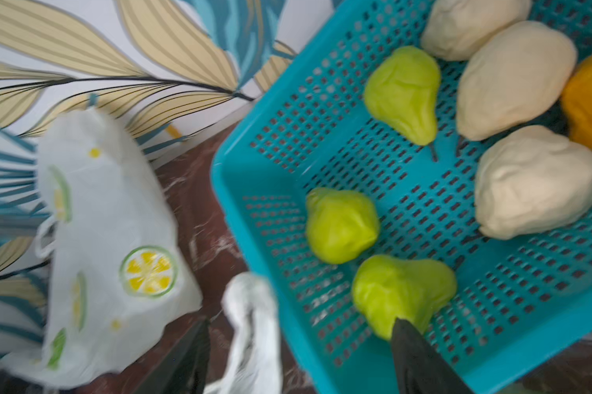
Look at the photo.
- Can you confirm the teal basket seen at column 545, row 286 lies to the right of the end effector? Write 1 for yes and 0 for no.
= 1
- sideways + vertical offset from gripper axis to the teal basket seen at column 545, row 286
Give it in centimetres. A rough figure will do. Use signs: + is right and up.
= [+15, -4]
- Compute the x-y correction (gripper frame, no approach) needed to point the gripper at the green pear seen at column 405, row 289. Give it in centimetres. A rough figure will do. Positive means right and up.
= [+8, -8]
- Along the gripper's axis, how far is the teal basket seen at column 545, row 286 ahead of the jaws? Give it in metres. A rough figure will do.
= 0.06
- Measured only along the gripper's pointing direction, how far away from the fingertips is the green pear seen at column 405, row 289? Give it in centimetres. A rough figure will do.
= 9
